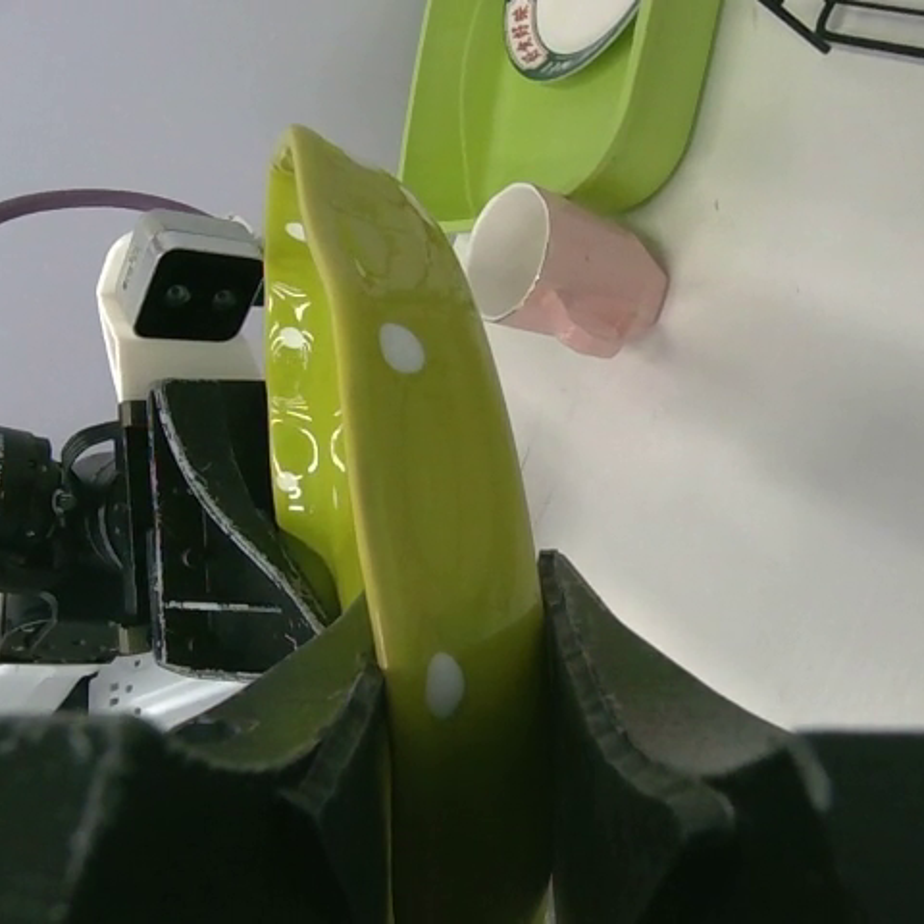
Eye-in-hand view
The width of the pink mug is 0.075 meters.
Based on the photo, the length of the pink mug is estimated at 0.127 meters.
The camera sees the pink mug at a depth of 0.470 meters.
